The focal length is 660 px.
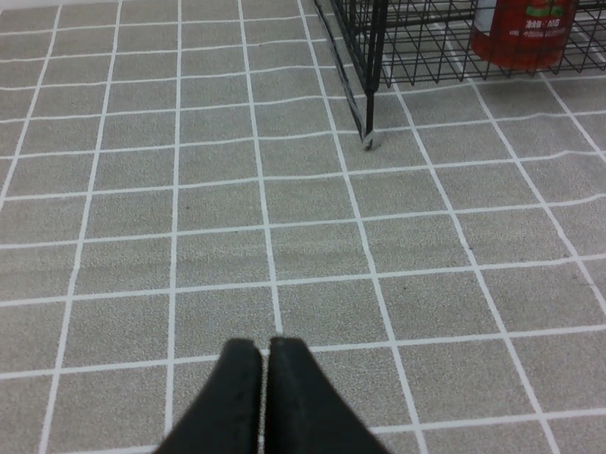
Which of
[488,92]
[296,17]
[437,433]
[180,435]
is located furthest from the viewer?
[296,17]

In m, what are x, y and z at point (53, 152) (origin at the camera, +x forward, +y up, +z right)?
(0.381, 0.044, -0.146)

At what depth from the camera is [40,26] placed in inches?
19.42

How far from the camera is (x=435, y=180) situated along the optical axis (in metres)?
0.369

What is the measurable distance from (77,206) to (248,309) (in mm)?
117

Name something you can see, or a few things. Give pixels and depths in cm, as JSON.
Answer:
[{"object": "rack", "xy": [373, 31], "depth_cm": 33.4}]

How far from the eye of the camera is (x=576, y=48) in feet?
1.556

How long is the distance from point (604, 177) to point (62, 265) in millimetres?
289

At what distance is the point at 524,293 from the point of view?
1.025 feet

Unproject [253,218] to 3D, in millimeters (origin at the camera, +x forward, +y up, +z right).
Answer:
(344, 5, -26)

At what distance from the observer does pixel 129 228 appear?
335 millimetres

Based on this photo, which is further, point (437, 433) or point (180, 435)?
point (437, 433)

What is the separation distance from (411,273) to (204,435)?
0.246 meters

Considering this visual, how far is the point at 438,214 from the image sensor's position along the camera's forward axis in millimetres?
350

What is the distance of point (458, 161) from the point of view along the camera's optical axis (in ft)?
1.252

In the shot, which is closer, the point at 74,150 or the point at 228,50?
the point at 74,150

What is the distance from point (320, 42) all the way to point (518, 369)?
286 millimetres

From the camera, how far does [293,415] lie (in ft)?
0.287
